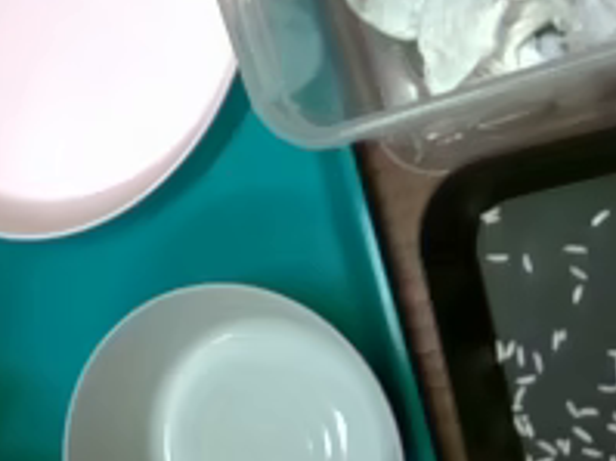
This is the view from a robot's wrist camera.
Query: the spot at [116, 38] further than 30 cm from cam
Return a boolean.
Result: True
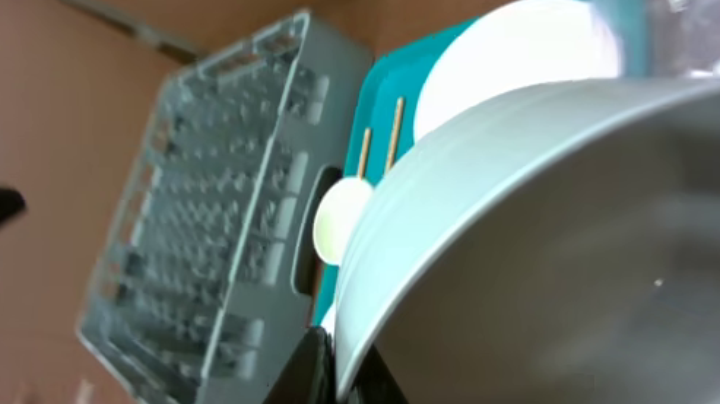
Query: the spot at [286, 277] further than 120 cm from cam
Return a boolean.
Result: False
